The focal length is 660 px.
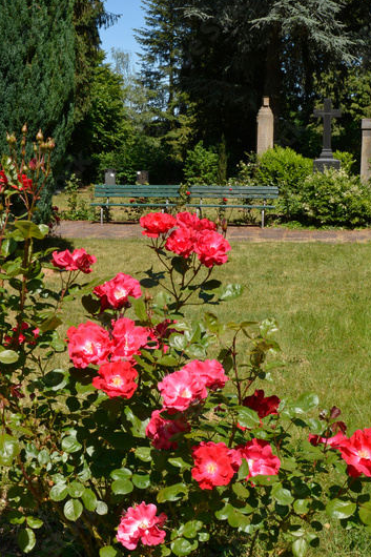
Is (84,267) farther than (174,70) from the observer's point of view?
No

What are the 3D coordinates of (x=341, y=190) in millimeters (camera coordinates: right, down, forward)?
(2419, -1393, 10499)

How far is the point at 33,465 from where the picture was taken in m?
1.88

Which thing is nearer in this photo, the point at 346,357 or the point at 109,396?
the point at 109,396

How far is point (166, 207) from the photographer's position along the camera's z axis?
11385 mm

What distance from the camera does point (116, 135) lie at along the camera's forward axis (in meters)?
20.3

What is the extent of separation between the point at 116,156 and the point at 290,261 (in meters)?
10.3

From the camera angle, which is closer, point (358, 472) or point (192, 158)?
point (358, 472)

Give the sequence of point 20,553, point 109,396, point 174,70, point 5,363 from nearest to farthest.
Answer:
point 109,396 < point 5,363 < point 20,553 < point 174,70

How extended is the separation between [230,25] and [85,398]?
54.6ft

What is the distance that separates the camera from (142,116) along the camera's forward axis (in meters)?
27.4

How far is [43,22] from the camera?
6748 millimetres

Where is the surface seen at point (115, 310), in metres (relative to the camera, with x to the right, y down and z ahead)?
(-0.20, 0.09, 1.87)

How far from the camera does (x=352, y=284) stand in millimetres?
6662

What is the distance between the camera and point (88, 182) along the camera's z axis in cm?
2057

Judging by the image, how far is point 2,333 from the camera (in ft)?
6.65

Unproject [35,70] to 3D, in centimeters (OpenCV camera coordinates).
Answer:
(-161, -223, 680)

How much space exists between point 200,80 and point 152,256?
11.8 metres

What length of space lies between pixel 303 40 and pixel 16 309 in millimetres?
17351

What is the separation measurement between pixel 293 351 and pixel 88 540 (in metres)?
2.86

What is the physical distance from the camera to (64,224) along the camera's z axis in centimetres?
1142

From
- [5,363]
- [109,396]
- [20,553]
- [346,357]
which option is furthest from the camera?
[346,357]

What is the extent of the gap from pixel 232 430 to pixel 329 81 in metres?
18.2
